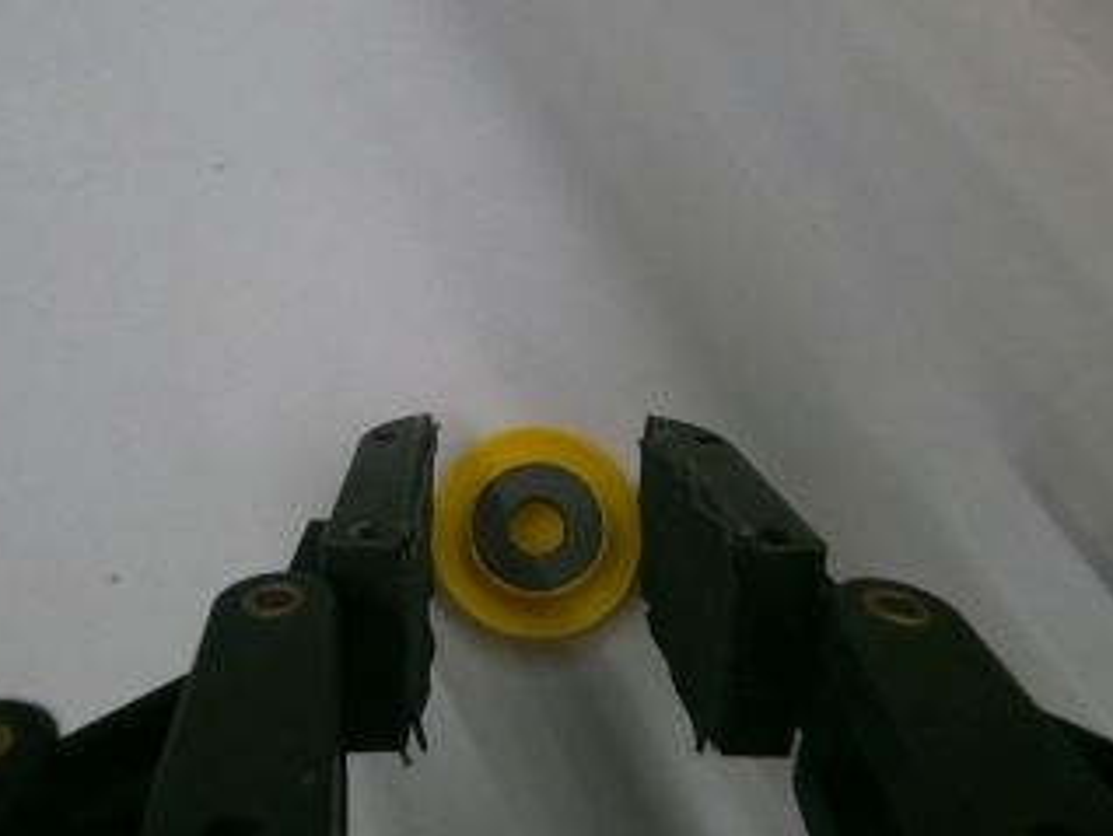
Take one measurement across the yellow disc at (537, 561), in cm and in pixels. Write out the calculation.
Real size ~ 3.0 cm
Endpoints: (537, 428), (537, 634)
Apparent size = 634 - 428 = 206 px
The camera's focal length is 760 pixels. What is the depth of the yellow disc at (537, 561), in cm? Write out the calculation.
Depth = focal length * real size / apparent size = 760 * 3.0 / 206 = 11.1 cm
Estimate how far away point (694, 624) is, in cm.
7.7
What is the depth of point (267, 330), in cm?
12.5
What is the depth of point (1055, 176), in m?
0.131
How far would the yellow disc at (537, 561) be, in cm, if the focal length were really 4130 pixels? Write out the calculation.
Depth = focal length * real size / apparent size = 4130 * 3.0 / 206 = 60.1 cm
